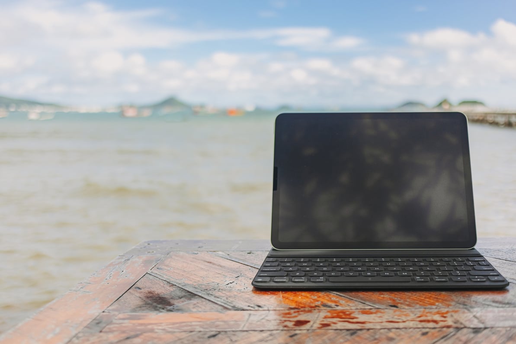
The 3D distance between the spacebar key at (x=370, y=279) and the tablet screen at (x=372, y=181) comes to 136 mm.
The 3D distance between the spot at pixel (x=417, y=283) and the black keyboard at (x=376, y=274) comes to 43 mm.
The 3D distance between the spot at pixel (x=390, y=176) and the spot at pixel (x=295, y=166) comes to 112 mm.
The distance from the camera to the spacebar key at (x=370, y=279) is 637 mm.
